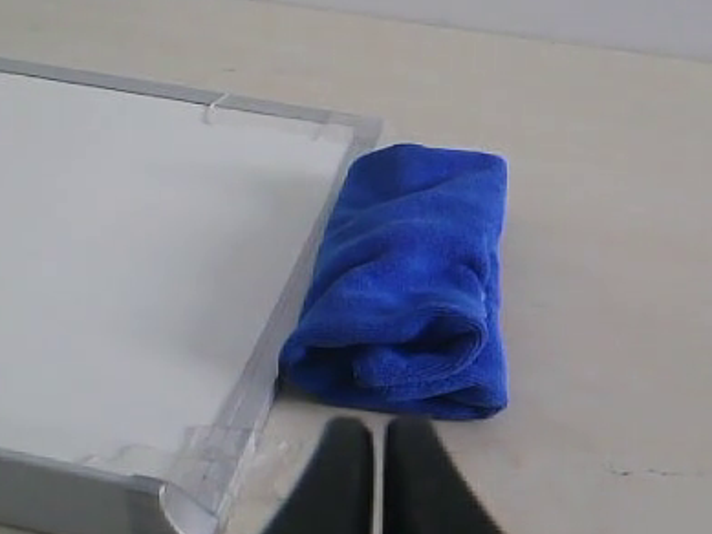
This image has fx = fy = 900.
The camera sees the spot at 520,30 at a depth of 25 in.
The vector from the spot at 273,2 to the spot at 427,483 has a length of 24 in.
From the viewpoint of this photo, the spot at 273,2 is 26 in away.
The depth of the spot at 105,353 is 15 in.
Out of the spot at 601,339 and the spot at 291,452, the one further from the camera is the spot at 601,339.
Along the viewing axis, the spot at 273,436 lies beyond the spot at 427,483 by 10 in.
